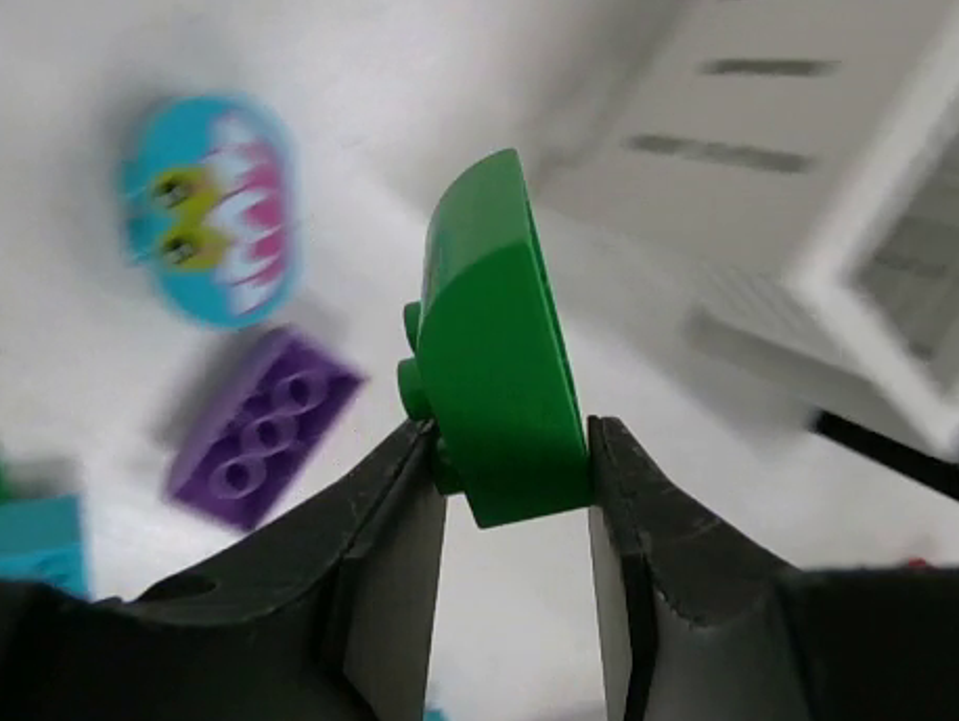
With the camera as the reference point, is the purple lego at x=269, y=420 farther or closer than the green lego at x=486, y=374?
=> farther
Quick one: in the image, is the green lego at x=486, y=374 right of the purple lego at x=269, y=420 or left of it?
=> right
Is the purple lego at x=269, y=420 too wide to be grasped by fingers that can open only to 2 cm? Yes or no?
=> Yes
